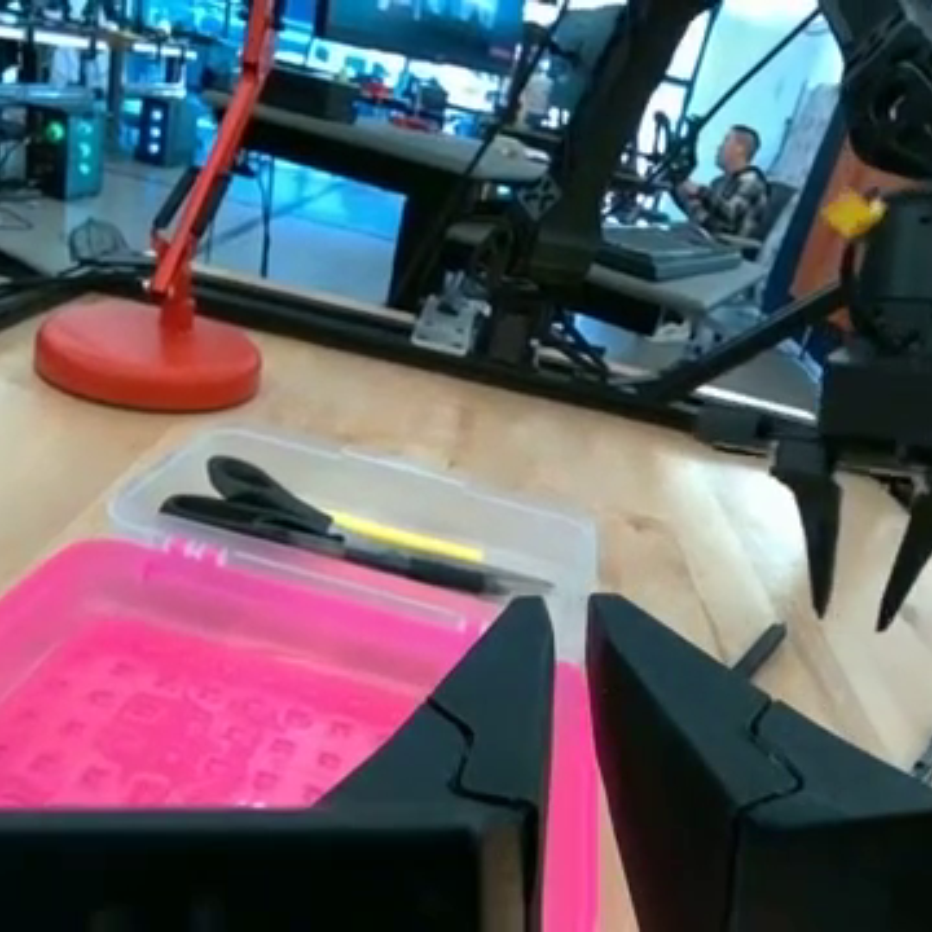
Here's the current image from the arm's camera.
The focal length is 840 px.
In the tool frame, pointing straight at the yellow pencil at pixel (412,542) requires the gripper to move down.
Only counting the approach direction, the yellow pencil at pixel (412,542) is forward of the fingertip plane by 308 millimetres.
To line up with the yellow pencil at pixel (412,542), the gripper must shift left.
